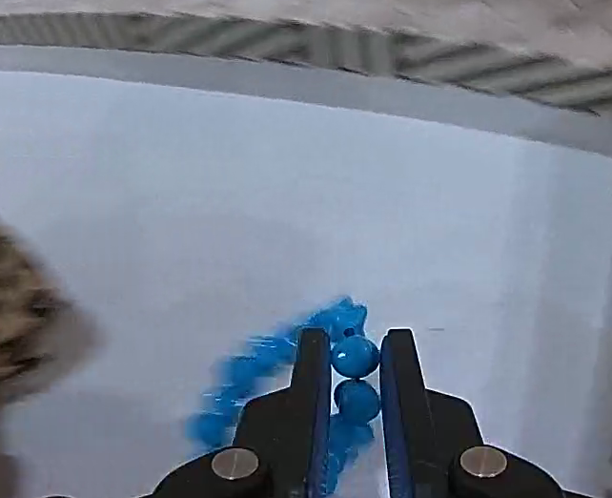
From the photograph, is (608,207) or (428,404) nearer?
(428,404)

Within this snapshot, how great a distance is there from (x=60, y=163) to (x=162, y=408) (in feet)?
0.37

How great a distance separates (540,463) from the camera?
13.8 centimetres

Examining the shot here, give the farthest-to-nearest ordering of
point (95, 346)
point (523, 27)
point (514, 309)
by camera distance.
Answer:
point (523, 27) > point (95, 346) > point (514, 309)

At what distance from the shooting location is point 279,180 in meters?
0.19

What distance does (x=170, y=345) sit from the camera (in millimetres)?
176

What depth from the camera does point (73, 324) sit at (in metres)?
0.19

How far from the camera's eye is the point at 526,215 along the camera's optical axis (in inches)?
6.69

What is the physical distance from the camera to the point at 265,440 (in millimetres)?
88

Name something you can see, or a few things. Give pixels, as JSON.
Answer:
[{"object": "blue bead bracelet", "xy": [243, 382]}]

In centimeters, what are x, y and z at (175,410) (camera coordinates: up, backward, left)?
(-4.8, -16.6, 3.8)

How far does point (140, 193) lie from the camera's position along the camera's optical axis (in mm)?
204

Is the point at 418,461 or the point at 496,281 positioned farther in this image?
the point at 496,281

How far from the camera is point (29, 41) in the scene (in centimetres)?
23.4

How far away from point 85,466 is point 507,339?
0.13 m

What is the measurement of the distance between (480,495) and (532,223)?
0.11 metres

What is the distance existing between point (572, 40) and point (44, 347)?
8.84 inches

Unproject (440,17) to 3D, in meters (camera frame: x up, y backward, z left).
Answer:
(0.093, -0.221, -0.054)
